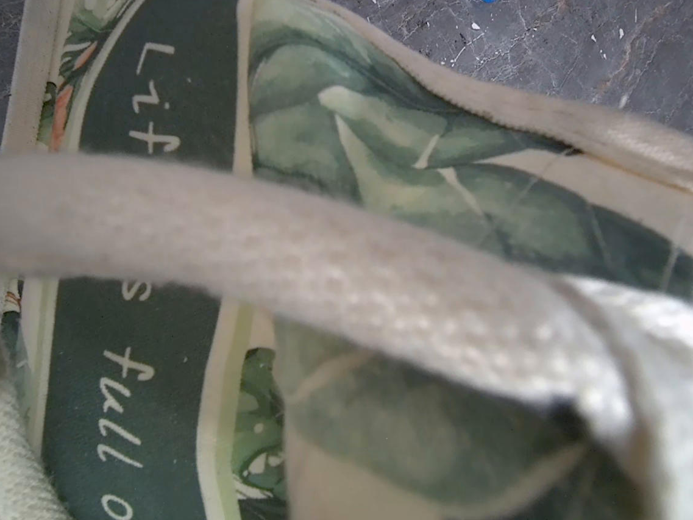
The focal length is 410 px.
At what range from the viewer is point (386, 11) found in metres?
0.319

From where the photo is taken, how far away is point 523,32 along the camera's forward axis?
14.82 inches

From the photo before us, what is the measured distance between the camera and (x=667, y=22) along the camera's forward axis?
0.458 m

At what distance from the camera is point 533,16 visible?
379 millimetres

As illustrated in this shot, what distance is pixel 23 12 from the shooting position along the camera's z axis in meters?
0.228

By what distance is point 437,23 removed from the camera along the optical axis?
1.111 ft

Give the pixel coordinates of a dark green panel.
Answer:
[132,338]

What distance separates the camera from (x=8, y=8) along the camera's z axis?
226 mm

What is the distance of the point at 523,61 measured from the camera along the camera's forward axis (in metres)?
0.379
